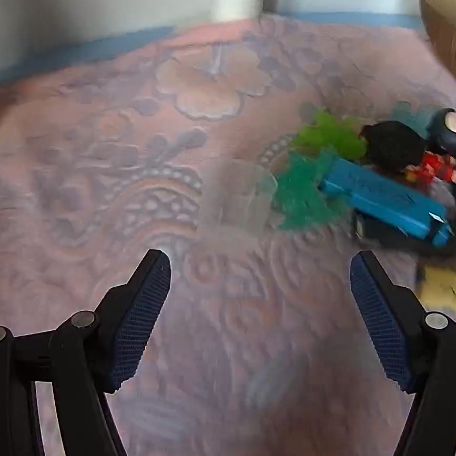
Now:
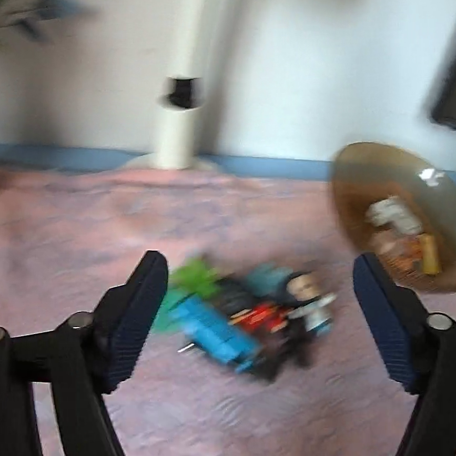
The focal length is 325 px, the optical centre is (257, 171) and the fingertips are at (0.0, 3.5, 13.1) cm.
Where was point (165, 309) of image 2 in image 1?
[314, 185]
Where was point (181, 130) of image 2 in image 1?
out of view
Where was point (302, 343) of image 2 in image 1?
out of view
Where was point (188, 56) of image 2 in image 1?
out of view
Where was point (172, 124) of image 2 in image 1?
out of view
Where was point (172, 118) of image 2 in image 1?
out of view
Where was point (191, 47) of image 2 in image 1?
out of view
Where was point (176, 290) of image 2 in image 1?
[318, 153]
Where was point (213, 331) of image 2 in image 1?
[387, 197]
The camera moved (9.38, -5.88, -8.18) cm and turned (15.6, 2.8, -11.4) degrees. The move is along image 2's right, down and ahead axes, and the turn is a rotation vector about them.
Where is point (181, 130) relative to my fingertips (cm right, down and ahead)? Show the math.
Match in image 1: out of view, so can't triangulate
Depth ≈ 35.0 cm
Right of the camera = (x − centre x) × depth ÷ focal length = (181 − 257) × 35.0 ÷ 325 = -8.2 cm
Down from the camera = (y − centre y) × depth ÷ focal length = (130 − 171) × 35.0 ÷ 325 = -4.4 cm
From the fingertips = (right, down, depth) − fingertips = (-8.2, -4.4, 35.0) − (0.0, 3.5, 13.1) = (-8.2, -7.9, 21.9) cm
Would the fingertips close on that exact spot? no
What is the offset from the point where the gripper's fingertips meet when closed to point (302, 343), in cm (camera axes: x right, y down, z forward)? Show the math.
Match in image 1: out of view, so can't triangulate
Depth ≈ 26.4 cm
Right of the camera ≈ 4.1 cm
Down from the camera ≈ 15.7 cm
From the fingertips = (right, down, depth) − fingertips = (4.1, 15.7, 26.4) − (0.0, 3.5, 13.1) = (4.1, 12.2, 13.3) cm
Would the fingertips close on that exact spot? no
